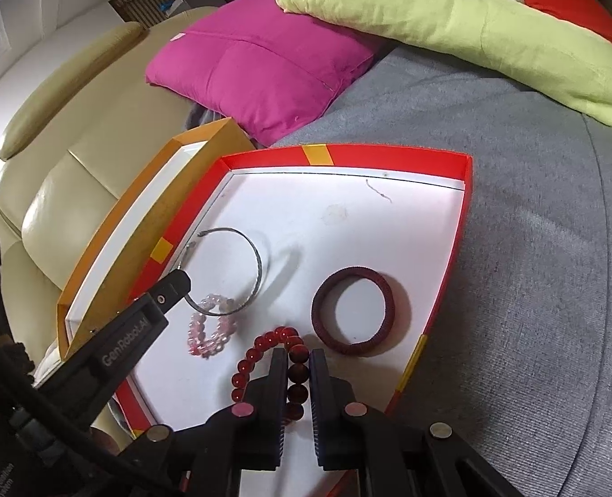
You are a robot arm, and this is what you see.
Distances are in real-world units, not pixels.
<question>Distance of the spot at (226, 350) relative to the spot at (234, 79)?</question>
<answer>Approximately 345 mm.</answer>
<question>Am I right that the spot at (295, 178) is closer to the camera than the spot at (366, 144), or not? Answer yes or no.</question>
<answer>No.</answer>
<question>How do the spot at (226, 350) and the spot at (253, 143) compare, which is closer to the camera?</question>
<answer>The nearer one is the spot at (226, 350).</answer>
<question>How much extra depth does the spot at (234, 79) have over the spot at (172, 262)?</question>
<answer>Roughly 46 mm farther from the camera.</answer>
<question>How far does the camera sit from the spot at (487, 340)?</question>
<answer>That's 111 mm.</answer>
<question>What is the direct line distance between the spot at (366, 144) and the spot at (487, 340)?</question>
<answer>roughly 148 mm</answer>
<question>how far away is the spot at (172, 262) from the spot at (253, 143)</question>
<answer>188 mm</answer>
